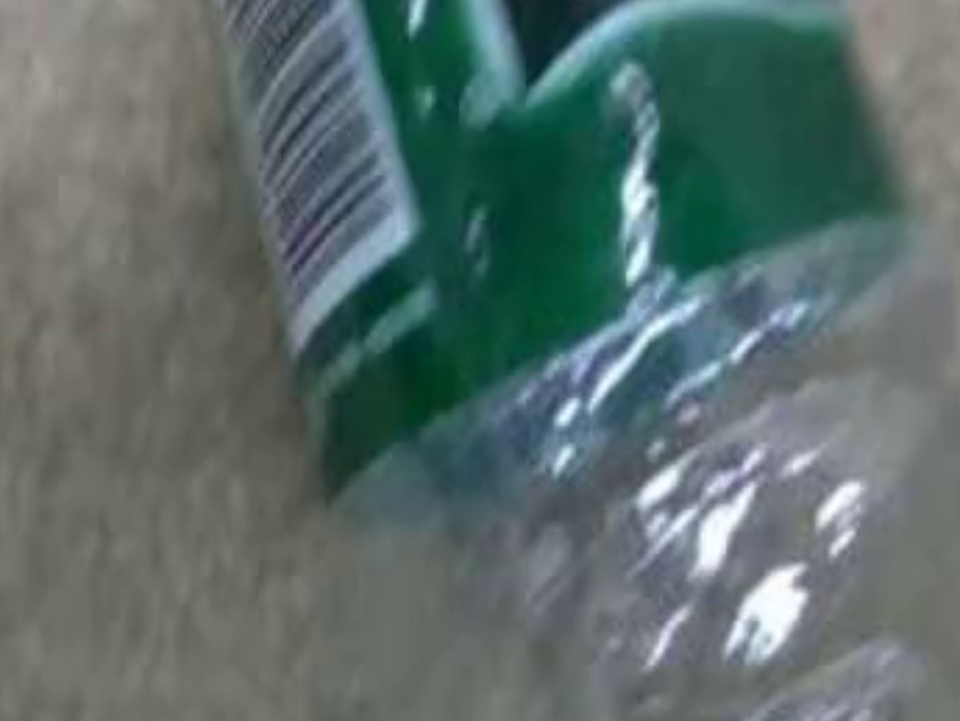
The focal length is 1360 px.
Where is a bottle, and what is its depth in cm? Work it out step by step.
Position in the image: (694, 663)
Edges: (275, 277), (874, 124)
Size in pixels = √((874 - 275)² + (277 - 124)²) = 618 px
True size ≈ 5.1 cm
Distance = focal length · true size / size in pixels = 1360 · 5.1 / 618 = 11.2 cm
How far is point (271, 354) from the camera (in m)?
0.158
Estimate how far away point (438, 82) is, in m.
0.107
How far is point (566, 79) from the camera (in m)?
0.104
